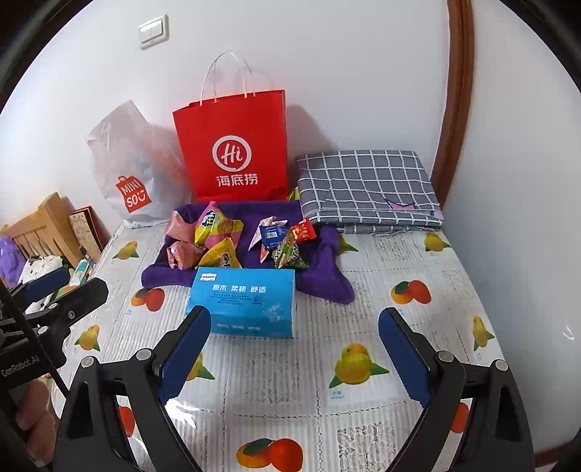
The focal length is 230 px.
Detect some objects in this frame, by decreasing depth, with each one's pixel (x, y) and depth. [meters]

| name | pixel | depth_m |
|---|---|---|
| folded gray checkered cloth | [360, 191] | 0.486 |
| snack packet | [271, 220] | 0.440 |
| snack packet | [304, 231] | 0.419 |
| red paper bag | [234, 147] | 0.416 |
| snack packet | [212, 227] | 0.399 |
| snack packet | [272, 236] | 0.399 |
| snack packet | [177, 228] | 0.393 |
| white plastic bag | [138, 166] | 0.380 |
| snack packet | [223, 254] | 0.372 |
| snack packet | [182, 255] | 0.357 |
| snack packet | [287, 255] | 0.356 |
| purple towel | [322, 279] | 0.348 |
| blue tissue box | [251, 302] | 0.291 |

